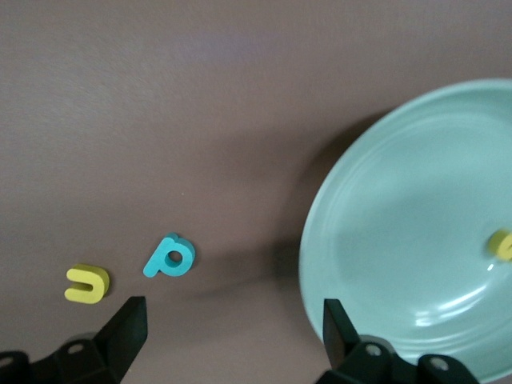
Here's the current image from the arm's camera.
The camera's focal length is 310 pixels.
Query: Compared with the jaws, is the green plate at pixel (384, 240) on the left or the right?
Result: Right.
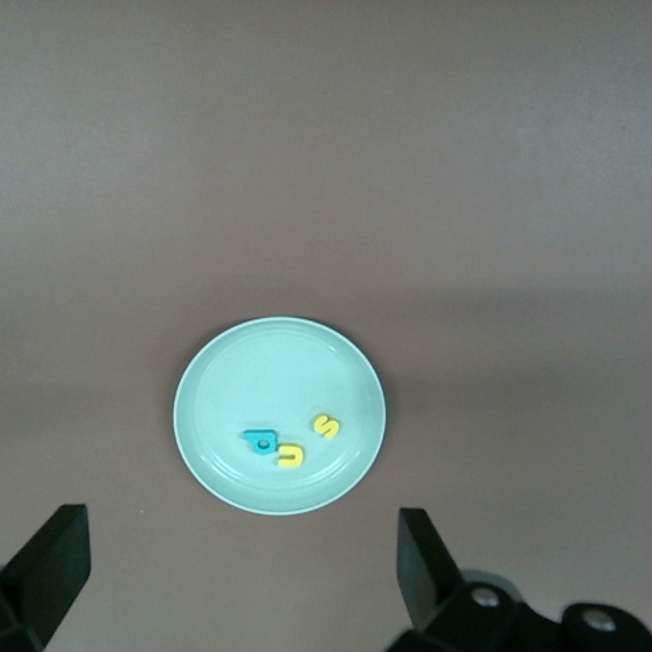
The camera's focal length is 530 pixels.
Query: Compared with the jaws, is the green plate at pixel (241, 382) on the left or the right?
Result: Left.
